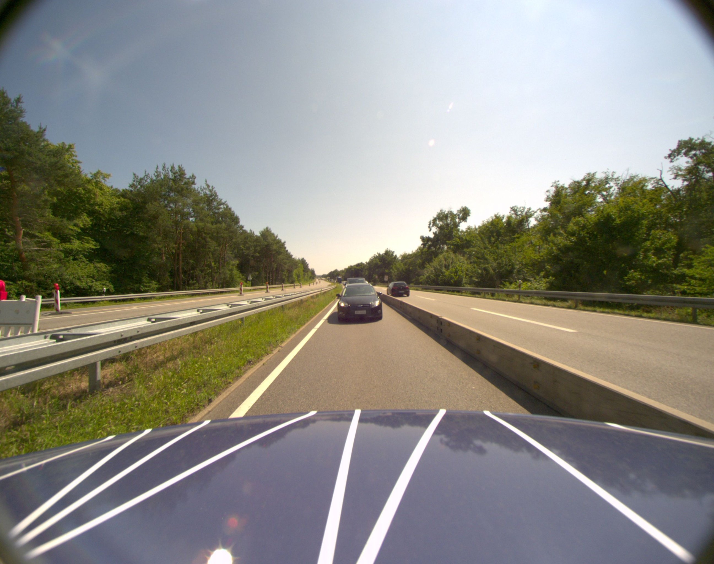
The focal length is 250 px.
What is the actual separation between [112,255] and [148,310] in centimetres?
1985

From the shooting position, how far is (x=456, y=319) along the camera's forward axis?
10266 millimetres

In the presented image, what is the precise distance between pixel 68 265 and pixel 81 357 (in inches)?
1092

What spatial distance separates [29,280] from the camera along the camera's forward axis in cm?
1896

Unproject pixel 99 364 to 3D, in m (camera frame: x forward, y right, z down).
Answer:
(2.84, -2.93, 0.90)

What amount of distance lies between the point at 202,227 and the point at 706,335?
4010cm

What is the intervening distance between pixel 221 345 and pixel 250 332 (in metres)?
1.24

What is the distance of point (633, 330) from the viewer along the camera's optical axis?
7.42m

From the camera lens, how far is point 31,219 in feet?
62.3

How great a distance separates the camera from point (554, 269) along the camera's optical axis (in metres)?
16.7

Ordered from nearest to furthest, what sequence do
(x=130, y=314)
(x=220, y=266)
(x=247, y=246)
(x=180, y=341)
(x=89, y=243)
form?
1. (x=180, y=341)
2. (x=130, y=314)
3. (x=89, y=243)
4. (x=220, y=266)
5. (x=247, y=246)

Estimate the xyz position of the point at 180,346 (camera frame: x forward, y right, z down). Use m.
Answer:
(4.07, -2.90, 0.99)

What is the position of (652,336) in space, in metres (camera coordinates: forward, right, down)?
(6.69, 7.85, 1.38)

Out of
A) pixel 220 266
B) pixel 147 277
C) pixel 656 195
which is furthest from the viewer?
pixel 220 266

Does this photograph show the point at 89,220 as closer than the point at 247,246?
Yes

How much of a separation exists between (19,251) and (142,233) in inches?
371

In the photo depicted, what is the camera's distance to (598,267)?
1406 cm

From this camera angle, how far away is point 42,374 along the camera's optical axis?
227cm

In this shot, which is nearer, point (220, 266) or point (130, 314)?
point (130, 314)

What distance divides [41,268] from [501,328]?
31854 millimetres

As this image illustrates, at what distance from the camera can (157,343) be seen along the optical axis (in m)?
3.68

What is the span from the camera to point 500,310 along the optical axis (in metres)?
12.6

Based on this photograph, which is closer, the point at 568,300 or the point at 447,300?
the point at 568,300
